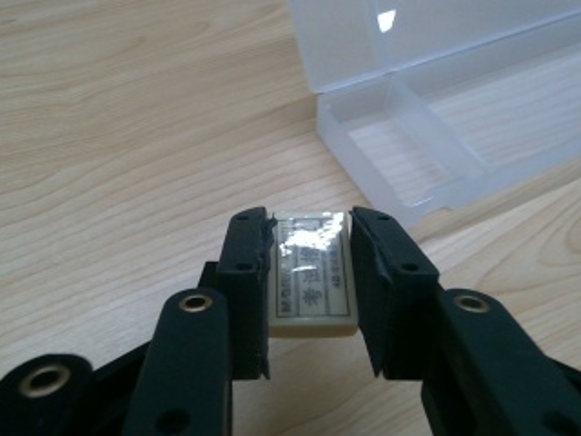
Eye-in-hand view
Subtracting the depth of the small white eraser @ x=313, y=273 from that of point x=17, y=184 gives 86 mm.
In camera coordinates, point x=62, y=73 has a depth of 222 mm.
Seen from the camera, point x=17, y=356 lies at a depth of 133 mm.
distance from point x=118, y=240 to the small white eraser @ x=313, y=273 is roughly 105 mm
